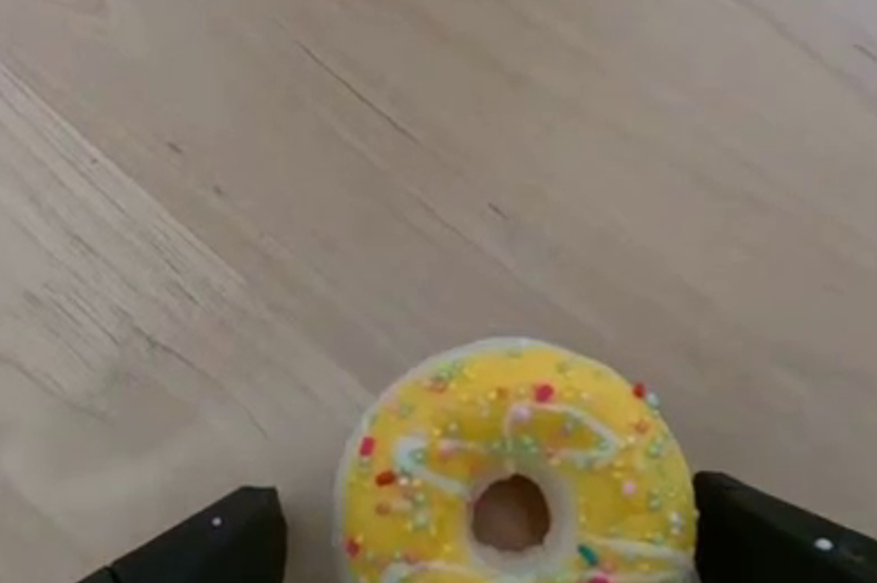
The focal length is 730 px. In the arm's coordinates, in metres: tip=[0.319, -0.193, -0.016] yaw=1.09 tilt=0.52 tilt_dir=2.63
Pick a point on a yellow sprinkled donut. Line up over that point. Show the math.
Yellow sprinkled donut: at (512, 523)
Spot straight below the gripper: (491, 503)
Offset right in the picture ≈ 0.001 m
Offset up in the picture ≈ -0.002 m
Picture right, in the arm's axes = (cos(yaw), sin(yaw)) = (cos(1.09), sin(1.09)) = (0.462, 0.887)
Picture up, in the arm's axes = (-sin(yaw), cos(yaw)) = (-0.887, 0.462)
Move = offset right · picture right + offset up · picture up = 0.001 · (0.462, 0.887) + (-0.002) · (-0.887, 0.462) = (0.002, 0.000) m
Goal = tip + move = (0.319, -0.193) + (0.002, 0.000) = (0.321, -0.193) m
Distance to move = √(0.002² + 0.000²) = 0.002 m
Lined up before moving (within 0.02 m)? 0.002 < 0.02, so yes
